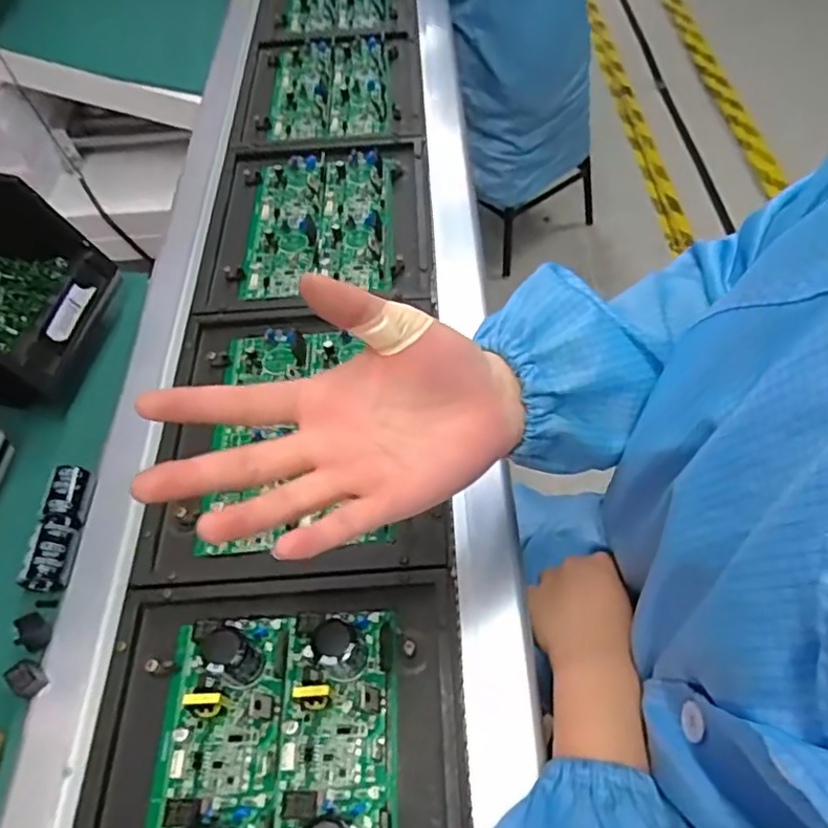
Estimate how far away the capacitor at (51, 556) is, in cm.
45.1
